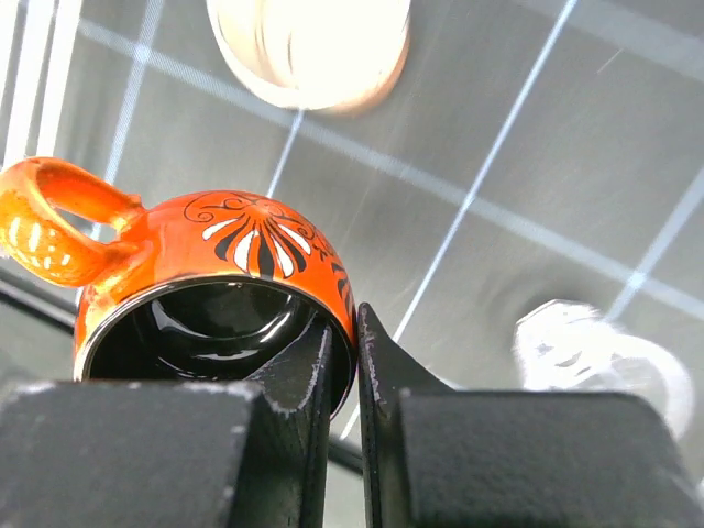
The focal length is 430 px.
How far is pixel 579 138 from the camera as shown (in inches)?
9.02

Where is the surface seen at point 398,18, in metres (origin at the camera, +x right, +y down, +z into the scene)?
(0.017, -0.094, 0.164)

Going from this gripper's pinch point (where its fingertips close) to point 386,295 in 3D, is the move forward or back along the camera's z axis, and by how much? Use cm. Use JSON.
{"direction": "forward", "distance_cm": 11.8}

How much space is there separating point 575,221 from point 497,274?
0.051 metres

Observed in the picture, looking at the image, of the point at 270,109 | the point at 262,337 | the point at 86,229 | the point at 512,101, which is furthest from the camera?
the point at 86,229

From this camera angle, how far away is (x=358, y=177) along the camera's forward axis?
0.254 m

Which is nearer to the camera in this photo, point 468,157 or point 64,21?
point 468,157

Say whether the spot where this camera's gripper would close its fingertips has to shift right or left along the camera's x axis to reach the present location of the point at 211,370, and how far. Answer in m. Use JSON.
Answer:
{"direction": "left", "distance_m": 0.045}

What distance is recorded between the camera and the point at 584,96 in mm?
224

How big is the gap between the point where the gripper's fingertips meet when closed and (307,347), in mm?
46

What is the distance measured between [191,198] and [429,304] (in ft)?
0.572

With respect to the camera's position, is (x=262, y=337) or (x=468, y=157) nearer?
(x=262, y=337)

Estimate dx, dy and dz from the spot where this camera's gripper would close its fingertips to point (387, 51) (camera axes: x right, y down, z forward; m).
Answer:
(0.016, -0.101, 0.018)

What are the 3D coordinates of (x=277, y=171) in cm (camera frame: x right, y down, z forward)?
(-4.6, -5.6, 26.1)

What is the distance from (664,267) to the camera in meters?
0.236

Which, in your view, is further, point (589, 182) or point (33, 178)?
point (589, 182)

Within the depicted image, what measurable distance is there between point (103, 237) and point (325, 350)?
0.248 meters

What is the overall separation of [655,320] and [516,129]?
0.135 m

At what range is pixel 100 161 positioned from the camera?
0.279 m

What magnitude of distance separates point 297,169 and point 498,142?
11.6 centimetres

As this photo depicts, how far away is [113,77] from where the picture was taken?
0.869 ft

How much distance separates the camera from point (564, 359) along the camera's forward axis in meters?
0.252

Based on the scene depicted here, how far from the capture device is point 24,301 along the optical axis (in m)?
0.316

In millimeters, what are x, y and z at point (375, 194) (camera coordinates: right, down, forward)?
(13, -41, 254)

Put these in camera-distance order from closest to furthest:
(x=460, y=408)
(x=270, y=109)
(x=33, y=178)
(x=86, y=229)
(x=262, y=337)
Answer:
(x=460, y=408) → (x=33, y=178) → (x=262, y=337) → (x=270, y=109) → (x=86, y=229)

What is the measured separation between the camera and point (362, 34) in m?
0.233

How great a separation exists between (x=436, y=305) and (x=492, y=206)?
0.221 feet
